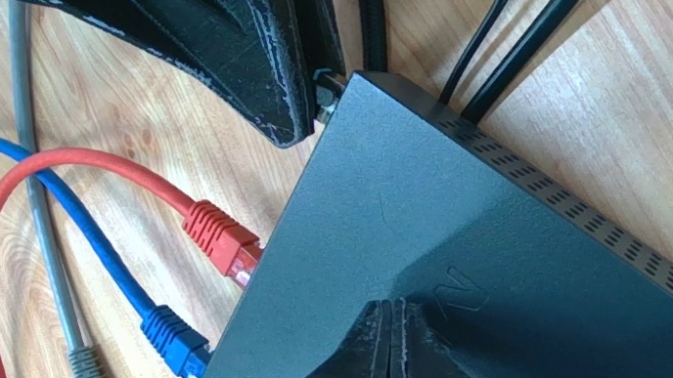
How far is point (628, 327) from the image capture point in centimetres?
12.1

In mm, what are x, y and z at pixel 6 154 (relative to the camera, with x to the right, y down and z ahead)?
(-144, -14, 291)

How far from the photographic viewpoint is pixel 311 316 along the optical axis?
0.533ft

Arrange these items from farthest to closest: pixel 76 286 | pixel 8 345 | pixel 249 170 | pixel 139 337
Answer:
pixel 8 345
pixel 76 286
pixel 139 337
pixel 249 170

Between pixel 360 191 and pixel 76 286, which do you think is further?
pixel 76 286

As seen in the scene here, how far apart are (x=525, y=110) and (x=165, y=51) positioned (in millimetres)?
89

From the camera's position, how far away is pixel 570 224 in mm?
125

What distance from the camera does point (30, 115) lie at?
283 mm

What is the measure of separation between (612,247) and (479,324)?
0.034m

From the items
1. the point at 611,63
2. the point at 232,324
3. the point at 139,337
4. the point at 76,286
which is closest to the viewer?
the point at 611,63

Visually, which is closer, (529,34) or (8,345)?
(529,34)

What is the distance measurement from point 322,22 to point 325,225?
48 mm

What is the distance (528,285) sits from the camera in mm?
131

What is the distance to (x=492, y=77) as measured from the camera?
0.158 meters

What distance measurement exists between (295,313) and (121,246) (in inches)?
4.66

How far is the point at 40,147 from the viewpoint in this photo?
284 millimetres

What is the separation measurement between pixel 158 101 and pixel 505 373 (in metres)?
0.160

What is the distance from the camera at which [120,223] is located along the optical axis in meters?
0.256

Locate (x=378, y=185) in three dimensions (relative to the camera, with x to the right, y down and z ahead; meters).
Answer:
(0.010, -0.001, 0.147)

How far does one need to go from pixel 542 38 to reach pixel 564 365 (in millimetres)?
77

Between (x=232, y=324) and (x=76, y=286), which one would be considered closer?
(x=232, y=324)

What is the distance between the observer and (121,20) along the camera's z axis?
0.153m

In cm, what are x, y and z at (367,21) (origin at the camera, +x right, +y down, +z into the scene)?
(0.9, -4.5, 17.7)
